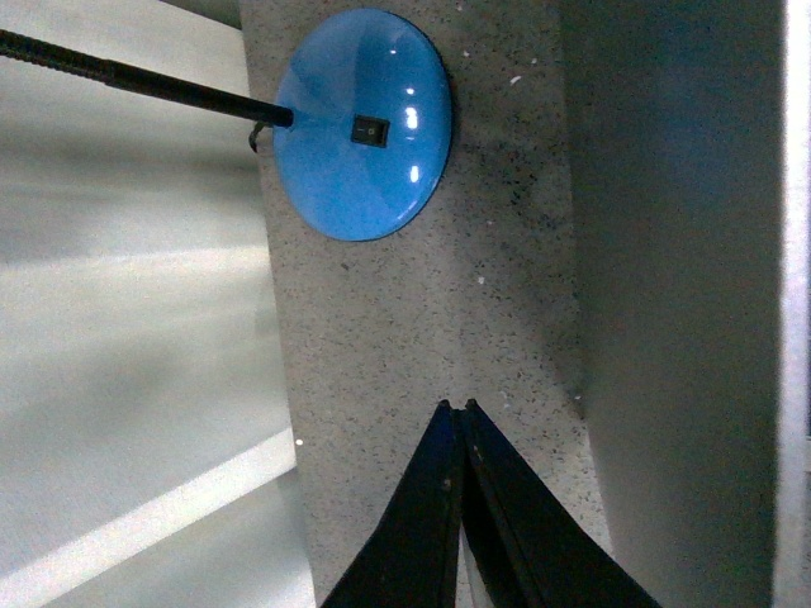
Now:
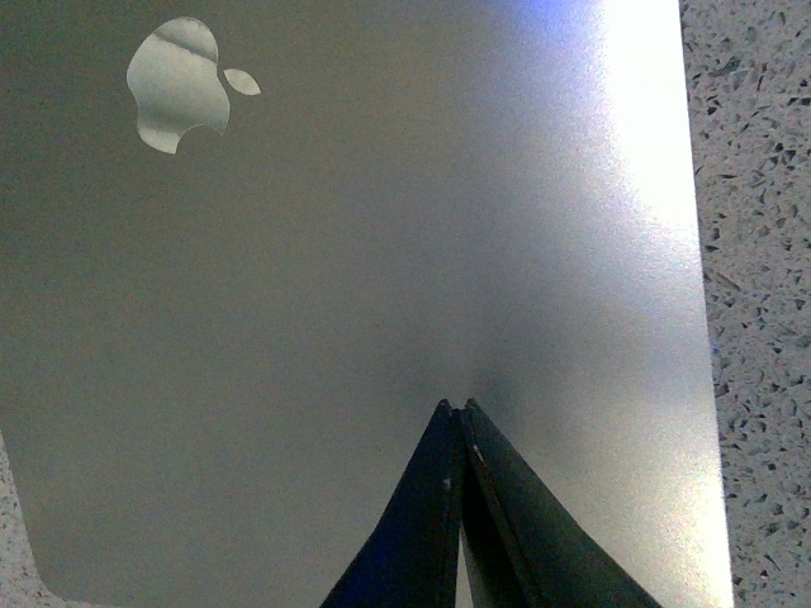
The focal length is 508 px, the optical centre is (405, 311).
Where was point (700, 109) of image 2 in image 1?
out of view
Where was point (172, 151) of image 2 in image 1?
out of view
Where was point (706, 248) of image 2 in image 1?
out of view
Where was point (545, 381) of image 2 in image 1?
out of view
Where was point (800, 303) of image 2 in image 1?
out of view
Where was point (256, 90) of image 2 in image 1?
out of view
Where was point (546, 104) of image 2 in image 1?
out of view
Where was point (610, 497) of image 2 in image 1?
out of view
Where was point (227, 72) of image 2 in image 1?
out of view
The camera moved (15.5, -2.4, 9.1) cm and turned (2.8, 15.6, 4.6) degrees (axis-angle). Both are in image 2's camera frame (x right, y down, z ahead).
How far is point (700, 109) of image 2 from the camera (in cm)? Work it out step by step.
Same point in image 1: out of view, so can't triangulate
Depth ≈ 9.7 cm
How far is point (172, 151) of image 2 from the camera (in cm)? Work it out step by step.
Same point in image 1: out of view, so can't triangulate
Depth ≈ 12.9 cm
